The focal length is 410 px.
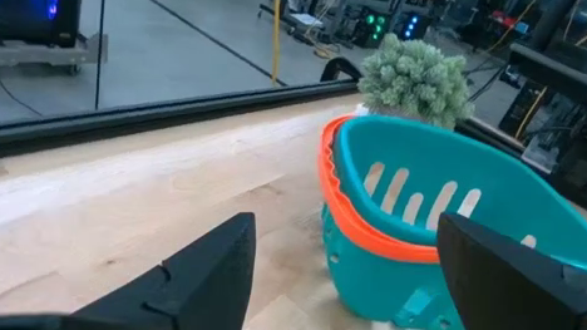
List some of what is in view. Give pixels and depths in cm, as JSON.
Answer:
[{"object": "spiky pale-green plant ball", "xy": [413, 77], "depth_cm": 48.3}]

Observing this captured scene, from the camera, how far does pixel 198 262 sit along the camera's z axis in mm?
76

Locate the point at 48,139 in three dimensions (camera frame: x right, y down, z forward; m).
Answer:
(-0.192, -0.020, 0.326)

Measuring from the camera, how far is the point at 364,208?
0.234m

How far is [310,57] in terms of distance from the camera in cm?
362.9

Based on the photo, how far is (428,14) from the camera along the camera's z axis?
360.3 centimetres

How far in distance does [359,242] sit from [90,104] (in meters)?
1.914

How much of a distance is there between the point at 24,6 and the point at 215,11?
2017 millimetres

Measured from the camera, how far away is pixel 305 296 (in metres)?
0.282

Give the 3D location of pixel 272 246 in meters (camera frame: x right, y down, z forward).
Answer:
(-0.015, 0.063, 0.314)

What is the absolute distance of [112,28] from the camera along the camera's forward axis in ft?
8.814

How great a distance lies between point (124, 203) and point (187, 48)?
2.730m

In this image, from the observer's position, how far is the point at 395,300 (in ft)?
0.839

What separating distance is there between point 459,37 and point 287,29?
161.1 cm

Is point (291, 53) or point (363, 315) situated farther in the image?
point (291, 53)

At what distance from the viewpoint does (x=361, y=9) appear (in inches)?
145.23

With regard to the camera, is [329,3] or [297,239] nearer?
[297,239]

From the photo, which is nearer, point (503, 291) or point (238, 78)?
point (503, 291)
